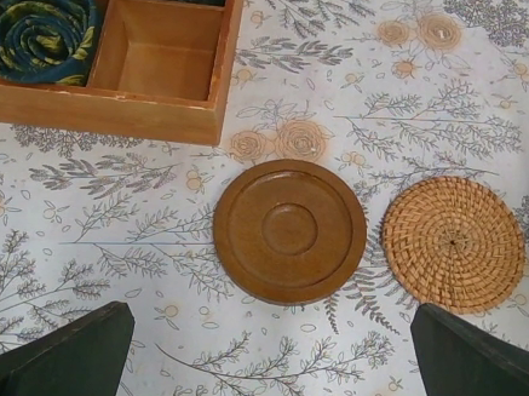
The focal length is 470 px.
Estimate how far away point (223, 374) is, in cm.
31.0
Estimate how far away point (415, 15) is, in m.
0.419
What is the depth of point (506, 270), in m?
0.340
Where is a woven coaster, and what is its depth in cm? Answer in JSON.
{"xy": [453, 241], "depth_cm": 34.5}
